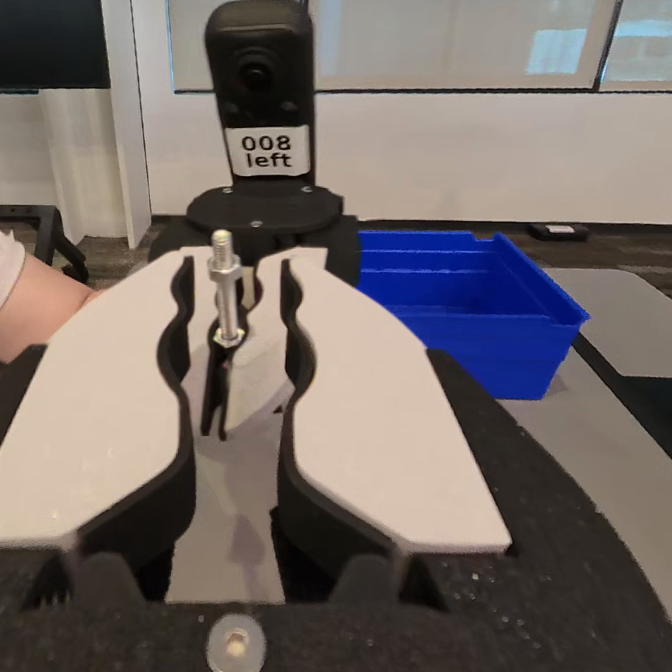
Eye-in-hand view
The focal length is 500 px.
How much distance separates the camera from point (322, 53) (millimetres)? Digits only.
2589

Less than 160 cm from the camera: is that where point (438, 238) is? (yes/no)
yes

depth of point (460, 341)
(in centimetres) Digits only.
49.6

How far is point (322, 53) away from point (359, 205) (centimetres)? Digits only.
84.4

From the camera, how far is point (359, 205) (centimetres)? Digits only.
296.1

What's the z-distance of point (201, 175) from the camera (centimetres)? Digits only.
276.1

